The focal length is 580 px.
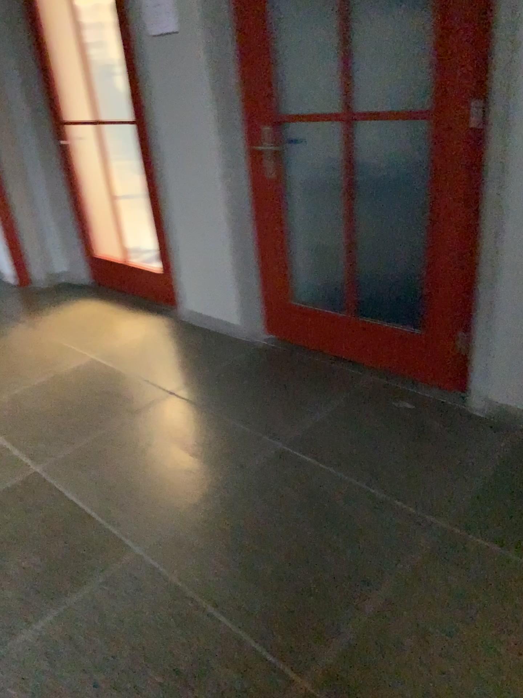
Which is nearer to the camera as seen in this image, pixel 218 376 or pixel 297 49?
pixel 297 49

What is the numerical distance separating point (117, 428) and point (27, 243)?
2.26 meters

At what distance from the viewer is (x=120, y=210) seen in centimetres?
381

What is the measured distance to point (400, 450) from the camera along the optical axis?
7.11 feet

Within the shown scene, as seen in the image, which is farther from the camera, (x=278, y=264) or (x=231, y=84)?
(x=278, y=264)

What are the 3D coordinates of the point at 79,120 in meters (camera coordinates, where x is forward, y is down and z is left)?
(3.69, -1.40, 1.15)

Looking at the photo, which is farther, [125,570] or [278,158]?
[278,158]

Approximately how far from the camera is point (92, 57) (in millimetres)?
3334

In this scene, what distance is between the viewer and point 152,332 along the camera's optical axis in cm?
337

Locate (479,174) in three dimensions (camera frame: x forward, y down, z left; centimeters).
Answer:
(208, -60, -79)

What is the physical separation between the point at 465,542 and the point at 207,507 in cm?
84

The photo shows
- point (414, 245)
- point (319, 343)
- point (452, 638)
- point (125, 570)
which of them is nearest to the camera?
point (452, 638)

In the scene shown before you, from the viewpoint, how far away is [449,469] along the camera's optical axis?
2041 mm

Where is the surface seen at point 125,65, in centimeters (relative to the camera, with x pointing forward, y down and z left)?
(308, -146, 71)

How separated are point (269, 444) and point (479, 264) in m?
1.05

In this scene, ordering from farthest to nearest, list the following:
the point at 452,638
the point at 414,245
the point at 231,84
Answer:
the point at 231,84 → the point at 414,245 → the point at 452,638

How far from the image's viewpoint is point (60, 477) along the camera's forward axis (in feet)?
7.31

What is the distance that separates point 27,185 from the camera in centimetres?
404

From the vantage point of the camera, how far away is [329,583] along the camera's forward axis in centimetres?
165

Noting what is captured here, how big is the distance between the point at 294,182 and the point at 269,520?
6.43ft

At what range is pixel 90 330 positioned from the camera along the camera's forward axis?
3492mm

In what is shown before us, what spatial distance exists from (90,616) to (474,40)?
213 cm

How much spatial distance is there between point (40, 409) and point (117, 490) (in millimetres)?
811
